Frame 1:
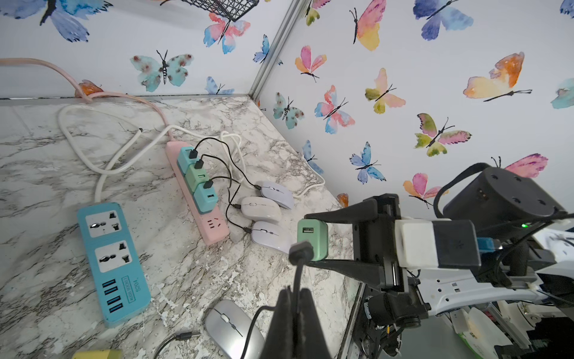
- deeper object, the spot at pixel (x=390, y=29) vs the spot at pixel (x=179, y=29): The spot at pixel (x=390, y=29)
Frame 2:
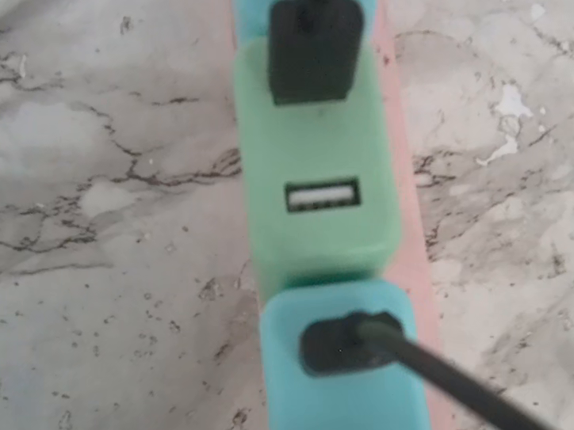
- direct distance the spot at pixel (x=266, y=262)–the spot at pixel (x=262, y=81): 0.028 m
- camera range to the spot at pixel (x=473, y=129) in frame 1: 0.547 m
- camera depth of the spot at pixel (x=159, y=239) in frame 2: 0.164 m
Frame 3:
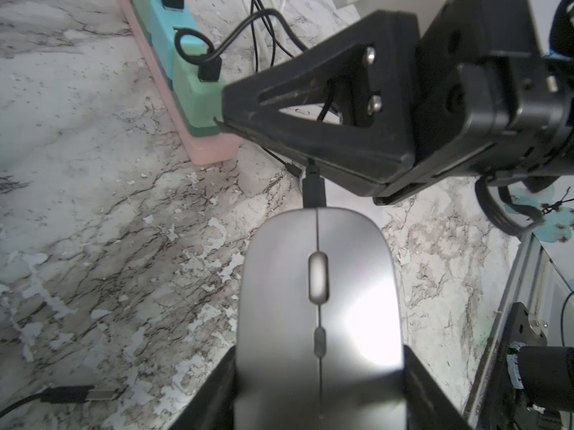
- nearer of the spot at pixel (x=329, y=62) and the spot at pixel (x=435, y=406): The spot at pixel (x=435, y=406)
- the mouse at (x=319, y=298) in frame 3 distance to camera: 0.074 m
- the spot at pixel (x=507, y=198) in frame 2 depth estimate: 0.172 m
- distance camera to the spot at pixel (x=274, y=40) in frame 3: 0.336 m
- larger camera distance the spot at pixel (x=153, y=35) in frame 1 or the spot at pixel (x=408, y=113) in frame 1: The spot at pixel (x=408, y=113) in frame 1
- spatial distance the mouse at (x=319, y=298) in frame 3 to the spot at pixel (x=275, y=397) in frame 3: 0.028 m
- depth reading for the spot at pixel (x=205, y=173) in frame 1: 0.389 m
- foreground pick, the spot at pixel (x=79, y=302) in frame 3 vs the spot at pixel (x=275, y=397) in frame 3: The spot at pixel (x=275, y=397) in frame 3
